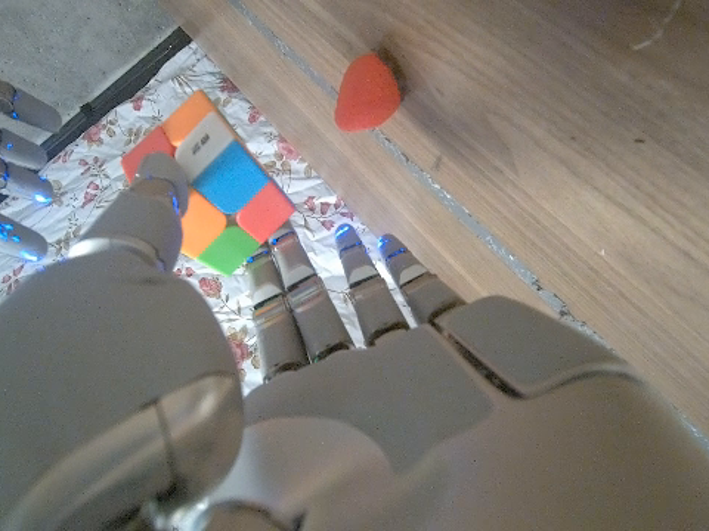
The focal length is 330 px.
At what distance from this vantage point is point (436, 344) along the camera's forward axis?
75 millimetres

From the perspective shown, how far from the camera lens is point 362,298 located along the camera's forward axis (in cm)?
13.2

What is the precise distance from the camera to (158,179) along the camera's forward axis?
0.327 ft

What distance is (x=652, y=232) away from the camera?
15.9 centimetres

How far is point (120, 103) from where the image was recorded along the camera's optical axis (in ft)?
2.243

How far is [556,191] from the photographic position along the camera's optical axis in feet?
0.608

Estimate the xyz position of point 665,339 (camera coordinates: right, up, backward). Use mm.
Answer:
(170, -38, -197)

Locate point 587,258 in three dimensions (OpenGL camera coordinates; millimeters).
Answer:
(132, 3, -201)

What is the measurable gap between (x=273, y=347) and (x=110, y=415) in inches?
3.23

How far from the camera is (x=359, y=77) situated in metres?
0.214

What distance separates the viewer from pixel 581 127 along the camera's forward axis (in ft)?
0.493

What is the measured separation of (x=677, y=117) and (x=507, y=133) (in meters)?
0.071

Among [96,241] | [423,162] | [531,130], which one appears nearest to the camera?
[96,241]

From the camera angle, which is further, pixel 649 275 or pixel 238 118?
pixel 238 118

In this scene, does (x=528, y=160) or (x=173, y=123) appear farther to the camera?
(x=528, y=160)

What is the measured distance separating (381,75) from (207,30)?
0.476 m

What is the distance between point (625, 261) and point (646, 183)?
1.97 inches

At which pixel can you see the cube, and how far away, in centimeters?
(210,180), 13.5 centimeters
